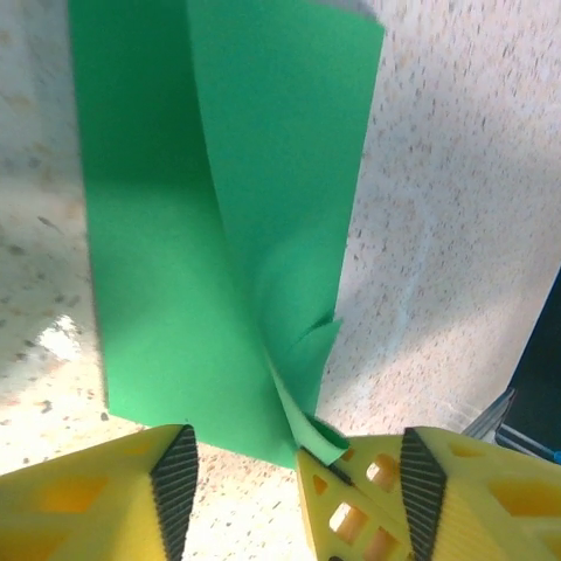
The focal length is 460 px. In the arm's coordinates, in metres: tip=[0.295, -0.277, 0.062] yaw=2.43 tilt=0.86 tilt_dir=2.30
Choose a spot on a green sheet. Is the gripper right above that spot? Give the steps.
Green sheet: at (223, 123)
Going straight down, the gripper lands at: (161, 344)
Gap right in the image ≈ 0.027 m
Gap up in the image ≈ 0.053 m
Image right, in the arm's axes = (cos(yaw), sin(yaw)) = (cos(2.43), sin(2.43)) = (-0.757, 0.653)
Image up, in the arm's axes = (-sin(yaw), cos(yaw)) = (-0.653, -0.757)
Move = gap right · image right + gap up · image up = 0.027 · (-0.757, 0.653) + 0.053 · (-0.653, -0.757) = (-0.055, -0.022) m
New position = tip + move = (0.295, -0.277) + (-0.055, -0.022) = (0.240, -0.299) m
Length of the move = √((-0.055)² + (-0.022)²) = 0.059 m
Lined up (within 0.02 m)? 0.059 ≥ 0.02, so no
